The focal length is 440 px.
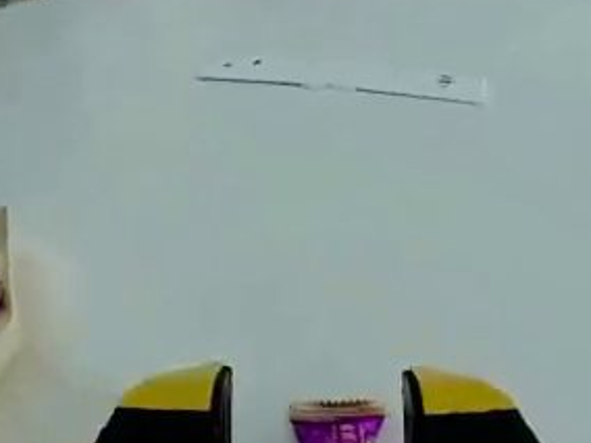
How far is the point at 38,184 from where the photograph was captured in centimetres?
34.0

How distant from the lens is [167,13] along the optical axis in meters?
0.678

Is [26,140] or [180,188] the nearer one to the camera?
[180,188]

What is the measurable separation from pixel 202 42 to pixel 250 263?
392mm

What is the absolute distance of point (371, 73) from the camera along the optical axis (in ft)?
1.323

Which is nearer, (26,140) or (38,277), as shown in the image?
(38,277)

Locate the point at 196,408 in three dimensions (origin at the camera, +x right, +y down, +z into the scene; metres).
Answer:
(-0.021, 0.039, 0.084)

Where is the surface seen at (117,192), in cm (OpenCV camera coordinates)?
(-13.6, -2.0, 31.6)

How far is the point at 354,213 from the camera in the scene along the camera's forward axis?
269mm

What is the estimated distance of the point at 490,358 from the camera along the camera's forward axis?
0.608 feet

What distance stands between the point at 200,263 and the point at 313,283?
69mm

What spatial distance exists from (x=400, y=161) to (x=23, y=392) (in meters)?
0.283

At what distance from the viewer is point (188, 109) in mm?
397

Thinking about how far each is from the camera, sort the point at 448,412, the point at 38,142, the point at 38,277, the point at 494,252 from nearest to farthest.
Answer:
the point at 448,412 → the point at 494,252 → the point at 38,277 → the point at 38,142

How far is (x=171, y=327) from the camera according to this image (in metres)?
0.224

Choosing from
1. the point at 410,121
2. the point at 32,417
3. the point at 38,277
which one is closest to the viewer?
the point at 32,417

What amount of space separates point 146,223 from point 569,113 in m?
0.352

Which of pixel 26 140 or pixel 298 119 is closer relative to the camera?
pixel 298 119

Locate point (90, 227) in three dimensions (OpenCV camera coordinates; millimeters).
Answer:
(-146, 7, 291)

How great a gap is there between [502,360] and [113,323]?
20.3 cm

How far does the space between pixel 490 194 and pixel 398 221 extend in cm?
6.6

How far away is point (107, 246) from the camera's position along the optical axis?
27.4 cm

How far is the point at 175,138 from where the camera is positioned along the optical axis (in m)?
0.361
